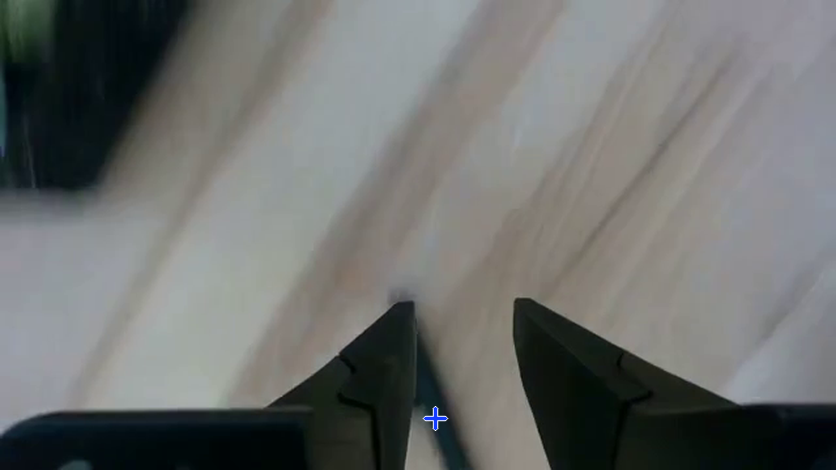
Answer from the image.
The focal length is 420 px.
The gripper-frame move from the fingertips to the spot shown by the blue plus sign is 0.5 cm to the left, 5.4 cm down and 2.2 cm forward.
